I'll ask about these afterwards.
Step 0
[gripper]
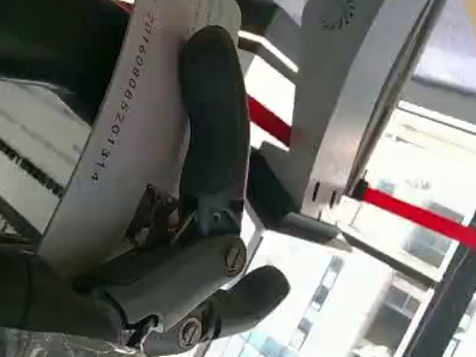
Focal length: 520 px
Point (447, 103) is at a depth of 3.25 m.
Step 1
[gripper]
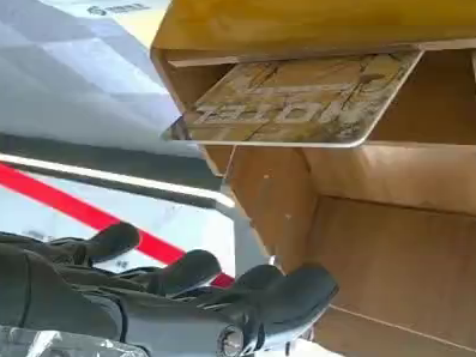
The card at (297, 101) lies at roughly 0.12 m from the camera.
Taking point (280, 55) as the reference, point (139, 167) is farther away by 3.27 m.
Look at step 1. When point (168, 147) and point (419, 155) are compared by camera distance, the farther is point (168, 147).
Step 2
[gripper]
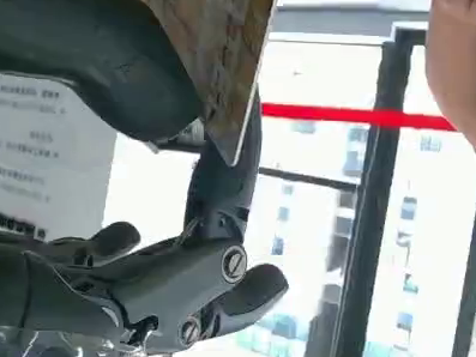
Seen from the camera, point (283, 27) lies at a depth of 3.48 m.
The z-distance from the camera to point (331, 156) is 3.53 m.
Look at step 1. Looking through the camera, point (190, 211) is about 3.23 m away.
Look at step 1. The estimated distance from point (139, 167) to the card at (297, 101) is 3.35 m.
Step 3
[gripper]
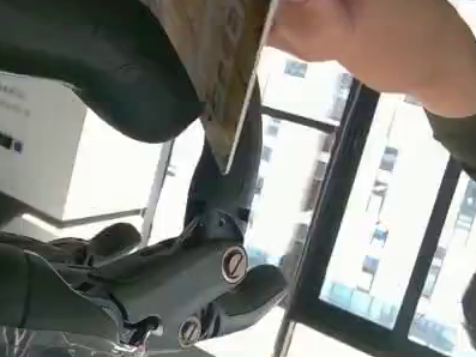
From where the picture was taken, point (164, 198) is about 4.02 m away.
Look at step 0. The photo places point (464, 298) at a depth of 3.15 m.
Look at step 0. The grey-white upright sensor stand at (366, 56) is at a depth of 1.23 m.
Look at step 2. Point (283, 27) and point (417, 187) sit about 1.35 m from each other.
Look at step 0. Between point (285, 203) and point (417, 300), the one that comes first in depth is point (285, 203).
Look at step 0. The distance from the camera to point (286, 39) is 3.14 m.
